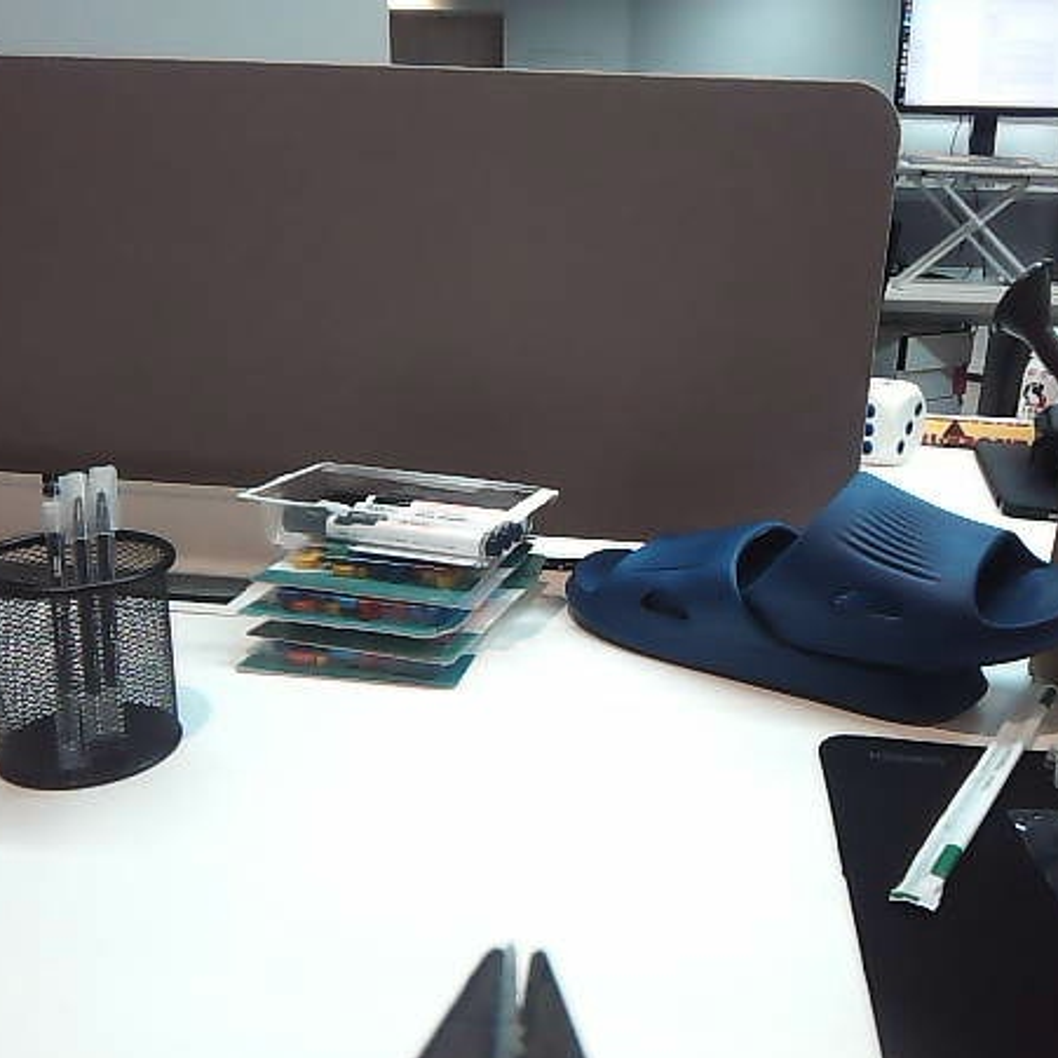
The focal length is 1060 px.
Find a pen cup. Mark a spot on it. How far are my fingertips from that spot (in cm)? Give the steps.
Where the fingertips would meet: pixel (516, 974), depth: about 9.6 cm
Pen cup: pixel (78, 658), depth: about 48.3 cm
Forward = object depth - fingertip depth = 48.3 - 9.6 = 38.7 cm
Right of the fingertips: about -23.4 cm
Down from the fingertips: about 0.7 cm
Total distance = sqrt(forward^2 + right^2 + down^2) = sqrt(38.7^2 + (-23.4)^2 + 0.7^2) = 45.2 cm
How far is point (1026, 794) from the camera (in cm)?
51.0
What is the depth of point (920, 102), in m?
3.560
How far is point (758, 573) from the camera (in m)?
0.655
